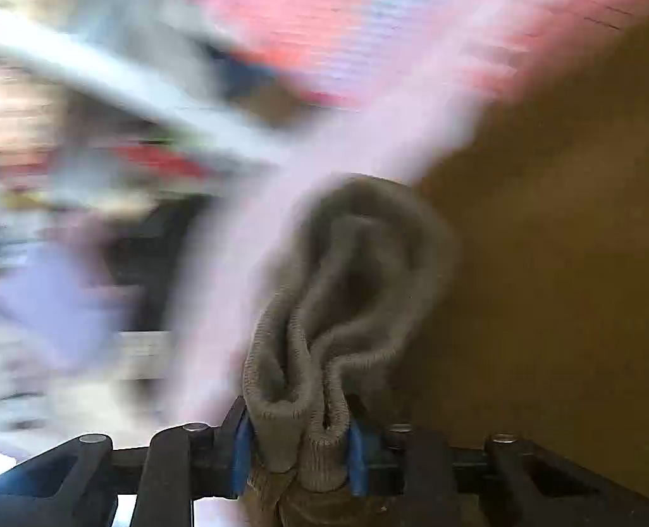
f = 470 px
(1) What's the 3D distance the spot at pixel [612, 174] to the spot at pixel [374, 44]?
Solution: about 29.4 centimetres
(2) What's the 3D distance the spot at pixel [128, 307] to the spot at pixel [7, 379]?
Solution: about 204.3 centimetres
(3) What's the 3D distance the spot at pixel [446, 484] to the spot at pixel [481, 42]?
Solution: about 28.4 centimetres
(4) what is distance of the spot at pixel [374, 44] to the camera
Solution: about 38.6 centimetres
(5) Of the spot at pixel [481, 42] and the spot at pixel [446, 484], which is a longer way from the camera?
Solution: the spot at pixel [481, 42]
